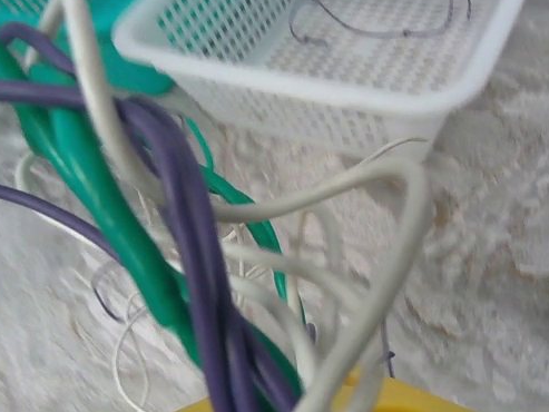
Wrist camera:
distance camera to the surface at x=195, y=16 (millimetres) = 372
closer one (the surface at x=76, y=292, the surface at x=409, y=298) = surface at x=409, y=298
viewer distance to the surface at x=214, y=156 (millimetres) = 380
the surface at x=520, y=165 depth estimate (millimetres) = 298
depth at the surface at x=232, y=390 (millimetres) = 60
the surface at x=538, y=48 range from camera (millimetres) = 357
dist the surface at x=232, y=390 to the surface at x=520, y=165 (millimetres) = 304
